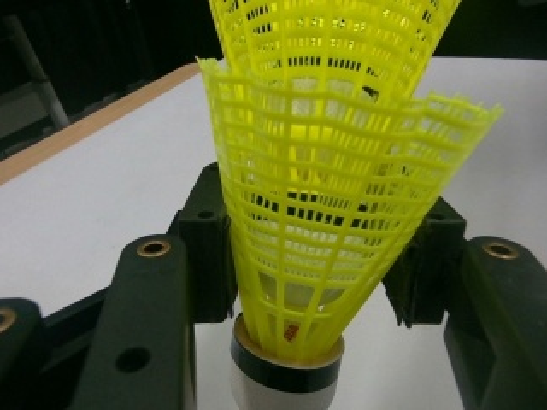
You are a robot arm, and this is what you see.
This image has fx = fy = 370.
1. depth of pixel (277, 368)
Use cm. Roughly is fine. Spell it out.
eight centimetres
2. What is the depth value of pixel (207, 270) (cm)? Roughly is fine. Spell it out.
eight centimetres
3. Measure the straight-line distance from pixel (207, 270) to pixel (277, 368). Use cm. Roughly is fine. Spell it out.
three centimetres
4. How much more depth does pixel (358, 351) have than pixel (264, 168) (cm)? Roughly is fine. Spell it out.
ten centimetres
5. Using depth, how far is pixel (76, 277) from pixel (98, 246) (cm)? Roughly is fine. Spell it out.
three centimetres
6. Camera distance of pixel (469, 388) (cm)? Roughly is fine. Spell it out.
seven centimetres
